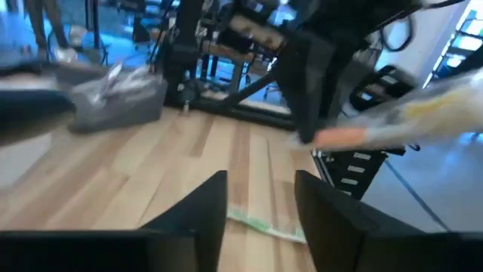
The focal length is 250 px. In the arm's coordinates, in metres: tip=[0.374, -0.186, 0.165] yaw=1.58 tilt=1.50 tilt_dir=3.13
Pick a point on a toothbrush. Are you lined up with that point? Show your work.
Toothbrush: at (262, 225)
Spot straight below the gripper: below the picture
Error right in the picture ≈ 0.057 m
Error up in the picture ≈ 0.157 m
Picture right, in the arm's axes = (cos(yaw), sin(yaw)) = (cos(1.58), sin(1.58)) = (-0.009, 1.000)
Picture up, in the arm's axes = (-sin(yaw), cos(yaw)) = (-1.000, -0.009)
Move = error right · picture right + error up · picture up = 0.057 · (-0.009, 1.000) + 0.157 · (-1.000, -0.009) = (-0.158, 0.056) m
Goal = tip + move = (0.374, -0.186) + (-0.158, 0.056) = (0.216, -0.130) m
Distance to move = √((-0.158)² + 0.056²) = 0.168 m
Lined up (within 0.02 m)? 0.168 ≥ 0.02, so no
